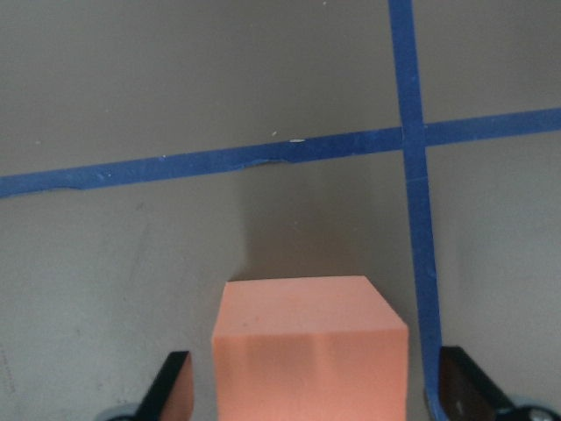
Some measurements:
The orange block seen at [308, 348] — how much sideways and how much up or down to line up? Roughly is fine.
0.00 metres to the left, then 0.02 metres up
